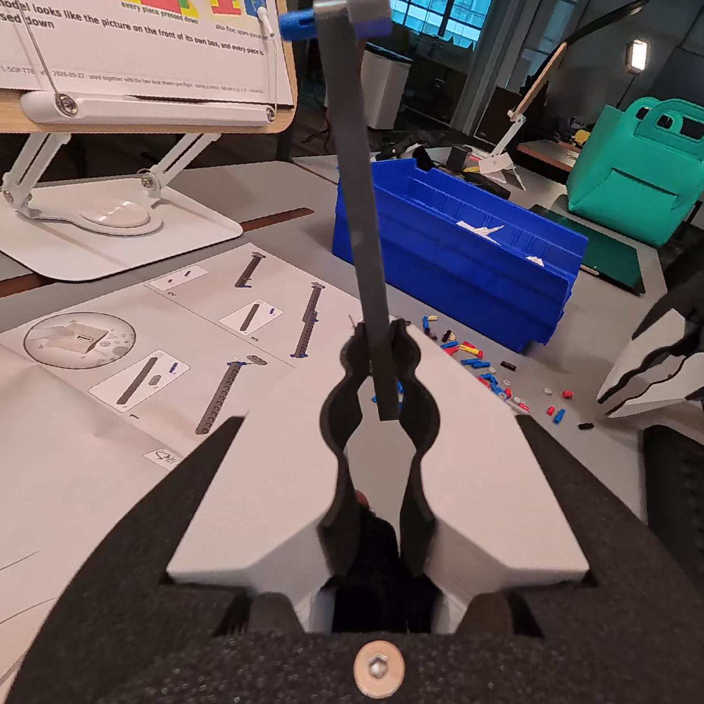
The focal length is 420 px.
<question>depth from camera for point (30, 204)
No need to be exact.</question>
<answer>44 cm.</answer>
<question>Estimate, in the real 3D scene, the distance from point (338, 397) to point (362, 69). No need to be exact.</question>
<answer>574 cm.</answer>
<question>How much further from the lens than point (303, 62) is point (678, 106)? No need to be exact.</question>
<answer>27 cm.</answer>
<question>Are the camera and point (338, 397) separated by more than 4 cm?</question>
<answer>Yes.</answer>
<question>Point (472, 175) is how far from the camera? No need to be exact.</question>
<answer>112 cm.</answer>
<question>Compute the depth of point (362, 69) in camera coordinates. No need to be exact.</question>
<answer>490 cm.</answer>
